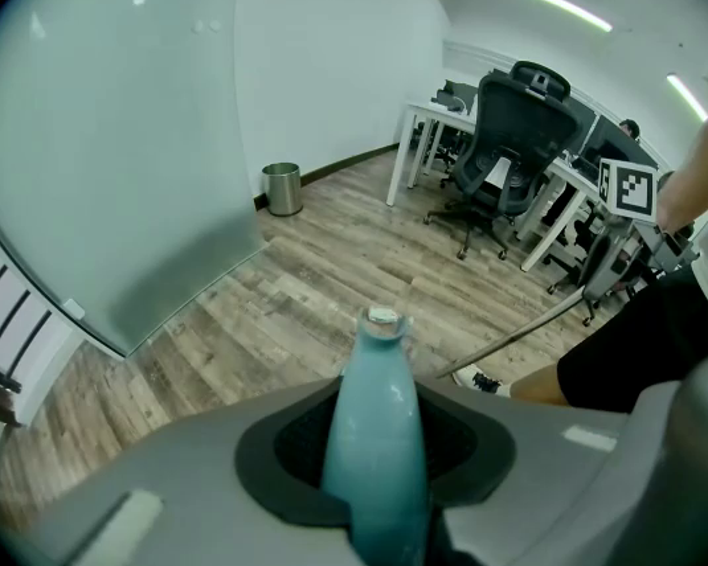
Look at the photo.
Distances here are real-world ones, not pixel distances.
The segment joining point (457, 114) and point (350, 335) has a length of 132.6 cm.
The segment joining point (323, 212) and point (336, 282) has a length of 62.6 cm.
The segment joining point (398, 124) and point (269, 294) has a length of 293.3 cm.
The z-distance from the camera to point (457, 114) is 84.2 cm.
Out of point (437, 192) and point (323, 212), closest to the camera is point (323, 212).
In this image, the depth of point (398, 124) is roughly 235.4 cm.
